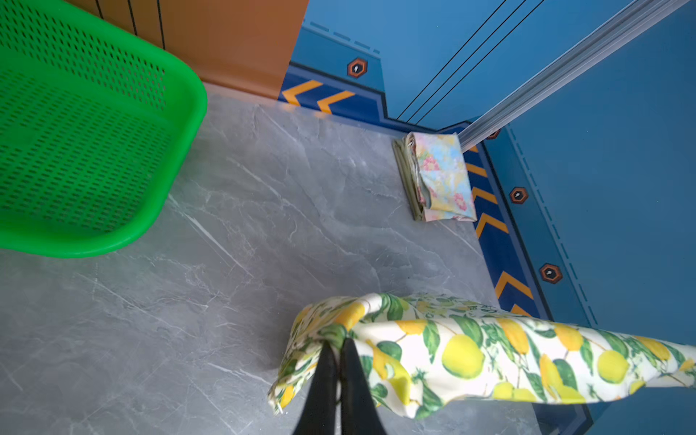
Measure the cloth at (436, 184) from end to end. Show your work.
Physical size ≈ 20.6 cm
Edges: (423, 133), (445, 218)
Size in pixels = √((445 − 423)² + (218 − 133)²) = 88 px
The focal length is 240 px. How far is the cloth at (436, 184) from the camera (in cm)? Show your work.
Depth = focal length × physical size ÷ size in pixels = 240 × 20.6 ÷ 88 = 56.2 cm
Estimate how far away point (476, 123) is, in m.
0.734
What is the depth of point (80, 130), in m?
0.332
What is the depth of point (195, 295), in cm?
33.5
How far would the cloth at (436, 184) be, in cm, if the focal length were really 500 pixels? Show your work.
Depth = focal length × physical size ÷ size in pixels = 500 × 20.6 ÷ 88 = 117.0 cm
